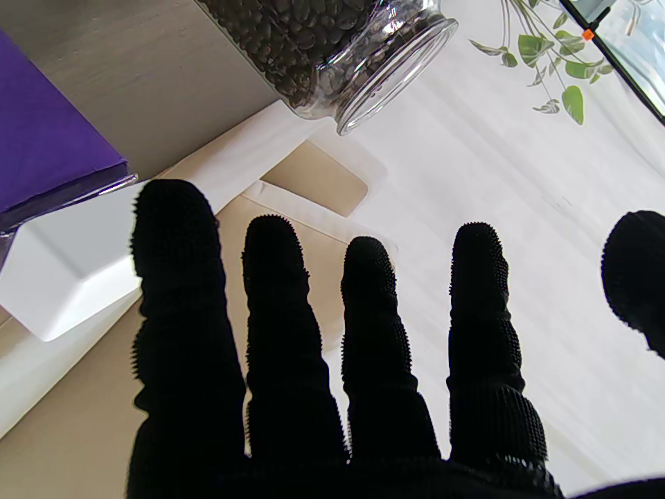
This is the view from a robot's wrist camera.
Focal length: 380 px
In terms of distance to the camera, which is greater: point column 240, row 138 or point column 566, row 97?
point column 566, row 97

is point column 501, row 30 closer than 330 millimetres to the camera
no

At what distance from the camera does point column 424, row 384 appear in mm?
472

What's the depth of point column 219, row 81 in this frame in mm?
394

